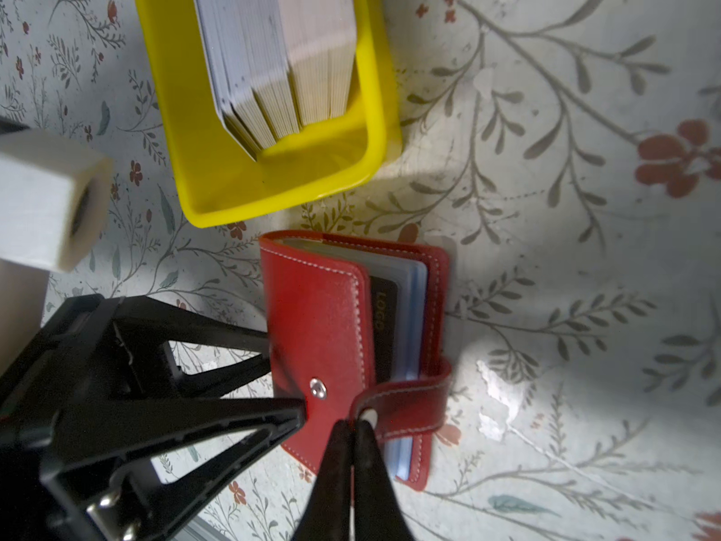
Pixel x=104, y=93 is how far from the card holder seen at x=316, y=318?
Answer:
9.3 inches.
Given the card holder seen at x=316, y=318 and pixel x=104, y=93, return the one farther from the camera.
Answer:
Pixel x=104, y=93.
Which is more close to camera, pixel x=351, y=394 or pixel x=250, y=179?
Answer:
Pixel x=351, y=394.
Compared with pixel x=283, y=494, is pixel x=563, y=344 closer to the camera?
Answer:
Yep.
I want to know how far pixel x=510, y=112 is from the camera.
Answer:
3.9 inches.
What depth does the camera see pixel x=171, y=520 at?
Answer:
4.5 inches.
